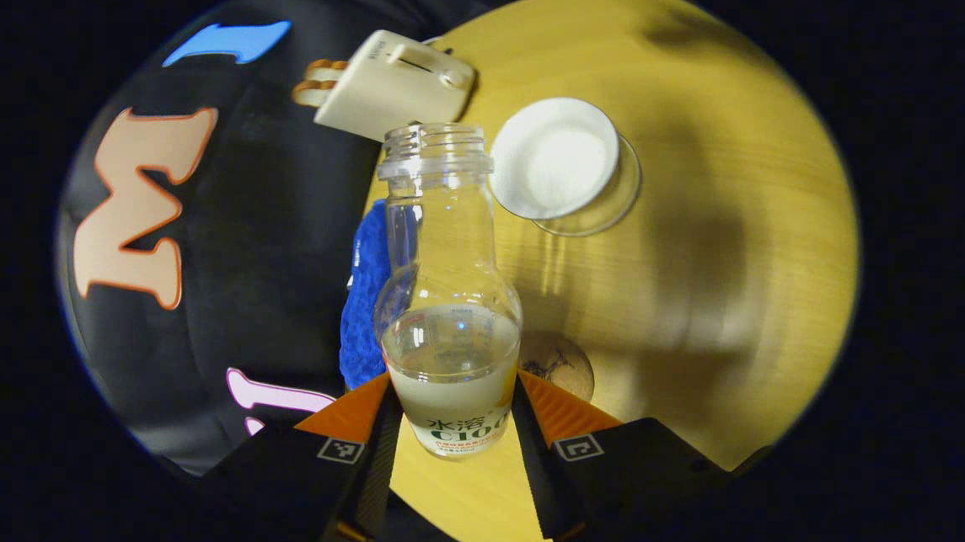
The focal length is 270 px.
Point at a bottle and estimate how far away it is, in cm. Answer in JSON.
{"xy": [447, 307], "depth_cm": 8.8}
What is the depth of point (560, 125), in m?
0.134
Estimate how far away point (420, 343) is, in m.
0.088
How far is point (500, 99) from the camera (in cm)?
24.7
